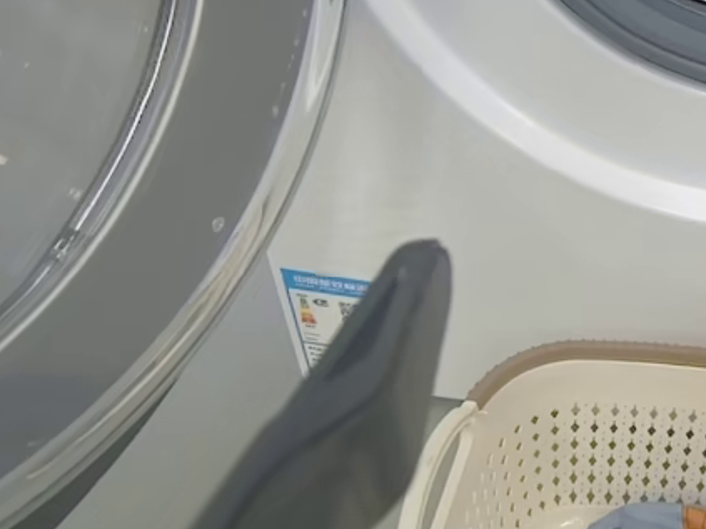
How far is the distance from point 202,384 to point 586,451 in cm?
29.0

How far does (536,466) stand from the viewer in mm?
516

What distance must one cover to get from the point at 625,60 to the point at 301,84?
207mm

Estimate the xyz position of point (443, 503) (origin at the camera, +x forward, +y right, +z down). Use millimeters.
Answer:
(427, 45, 114)

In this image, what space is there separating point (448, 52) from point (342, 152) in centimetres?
8.6

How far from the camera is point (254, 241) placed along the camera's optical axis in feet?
0.83

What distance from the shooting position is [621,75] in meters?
0.40

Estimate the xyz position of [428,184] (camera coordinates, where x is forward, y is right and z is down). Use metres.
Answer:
(0.468, 0.039, -0.042)

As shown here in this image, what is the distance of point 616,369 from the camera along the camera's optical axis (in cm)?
48.1

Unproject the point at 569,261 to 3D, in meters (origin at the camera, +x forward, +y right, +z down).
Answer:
(0.474, 0.121, 0.002)

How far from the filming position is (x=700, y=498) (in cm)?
50.7

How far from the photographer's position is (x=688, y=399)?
47.8 cm

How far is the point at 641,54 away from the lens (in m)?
0.38

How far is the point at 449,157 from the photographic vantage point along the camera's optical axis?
449 mm

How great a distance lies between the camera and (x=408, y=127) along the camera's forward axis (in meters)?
0.44
